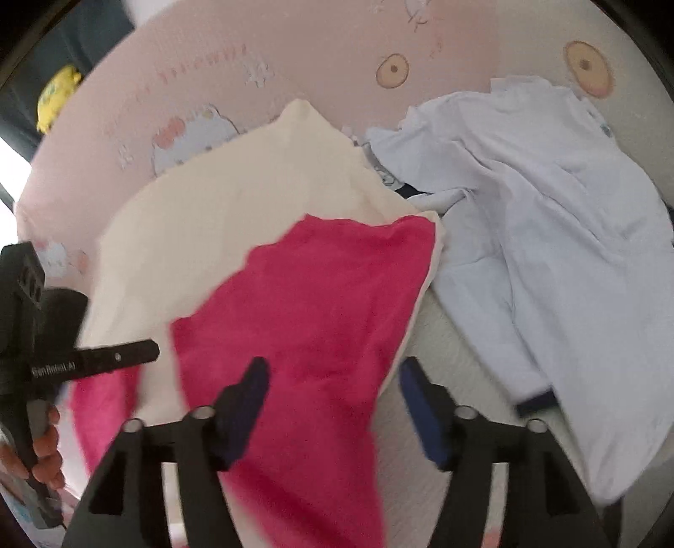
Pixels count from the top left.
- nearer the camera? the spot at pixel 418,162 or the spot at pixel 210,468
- The spot at pixel 210,468.
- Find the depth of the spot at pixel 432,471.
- 5.1 inches.
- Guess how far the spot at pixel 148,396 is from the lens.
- 8.1 inches.
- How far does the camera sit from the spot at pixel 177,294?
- 10.2 inches.
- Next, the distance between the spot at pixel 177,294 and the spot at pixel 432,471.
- 11.7 inches.
